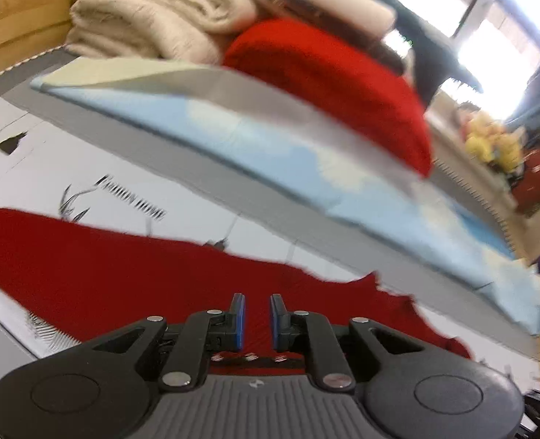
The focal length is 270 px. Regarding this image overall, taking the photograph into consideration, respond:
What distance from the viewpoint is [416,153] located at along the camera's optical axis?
56.4 cm

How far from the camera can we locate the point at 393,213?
1.862 ft

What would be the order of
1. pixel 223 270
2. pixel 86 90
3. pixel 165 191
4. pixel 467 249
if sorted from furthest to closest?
pixel 467 249 → pixel 86 90 → pixel 165 191 → pixel 223 270

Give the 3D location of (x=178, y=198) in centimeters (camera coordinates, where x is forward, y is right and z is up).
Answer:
(40.1, -13.8, 3.4)

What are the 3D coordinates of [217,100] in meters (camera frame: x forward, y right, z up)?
(0.537, -0.109, 0.255)

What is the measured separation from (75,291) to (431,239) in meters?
0.681

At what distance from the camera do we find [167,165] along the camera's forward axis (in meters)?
0.434

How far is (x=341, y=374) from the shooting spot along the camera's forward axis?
0.061 m

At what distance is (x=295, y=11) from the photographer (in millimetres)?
516

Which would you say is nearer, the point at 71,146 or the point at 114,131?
the point at 71,146

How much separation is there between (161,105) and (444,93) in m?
1.793

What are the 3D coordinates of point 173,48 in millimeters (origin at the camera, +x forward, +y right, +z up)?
(495, -208, 383)

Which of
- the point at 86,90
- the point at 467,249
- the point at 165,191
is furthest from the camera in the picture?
the point at 467,249

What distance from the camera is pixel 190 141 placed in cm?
48.2

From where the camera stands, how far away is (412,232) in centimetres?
55.1

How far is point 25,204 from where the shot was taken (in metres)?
0.281

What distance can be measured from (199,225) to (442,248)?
1.768 ft

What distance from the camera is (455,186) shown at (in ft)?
3.106

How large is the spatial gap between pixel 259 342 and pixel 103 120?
1.619 ft

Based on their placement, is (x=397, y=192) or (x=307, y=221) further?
(x=397, y=192)

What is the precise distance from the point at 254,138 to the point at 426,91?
1.807 feet

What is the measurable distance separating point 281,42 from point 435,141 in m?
0.842
